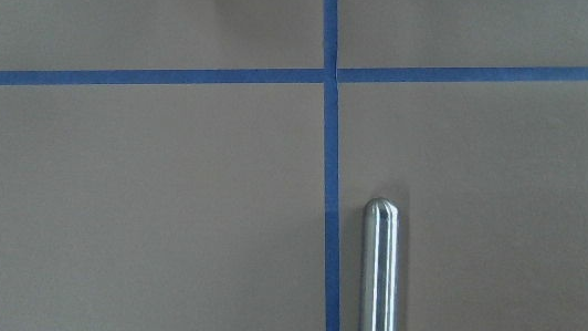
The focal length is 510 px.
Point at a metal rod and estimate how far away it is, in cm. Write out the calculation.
Position in the image: (379, 259)
Endpoints: (361, 295), (395, 296)
Apparent size = √((395 − 361)² + (296 − 295)²) = 34 px
Physical size ≈ 2.3 cm
Depth = focal length × physical size / apparent size = 510 × 2.3 / 34 = 34.5 cm
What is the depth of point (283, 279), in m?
0.36
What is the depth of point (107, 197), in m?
0.36
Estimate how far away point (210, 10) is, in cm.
35.8
